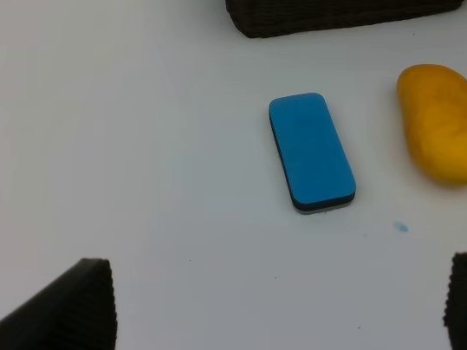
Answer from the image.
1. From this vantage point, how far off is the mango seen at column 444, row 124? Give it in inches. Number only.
15.2
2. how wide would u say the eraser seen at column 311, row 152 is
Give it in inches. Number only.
2.0
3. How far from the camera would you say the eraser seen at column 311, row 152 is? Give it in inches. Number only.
16.4
